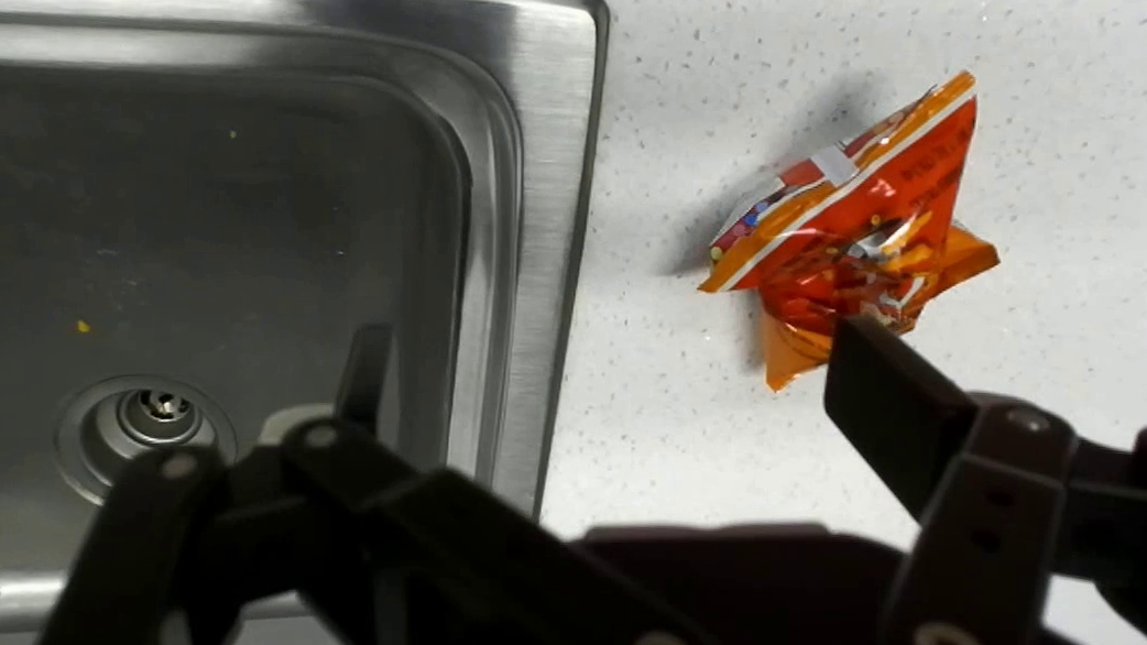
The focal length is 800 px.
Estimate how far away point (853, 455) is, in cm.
43.4
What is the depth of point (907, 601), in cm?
7.4
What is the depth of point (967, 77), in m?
0.282
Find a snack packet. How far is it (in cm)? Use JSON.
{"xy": [842, 240], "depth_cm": 29.8}
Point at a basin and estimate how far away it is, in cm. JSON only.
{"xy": [128, 168], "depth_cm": 43.9}
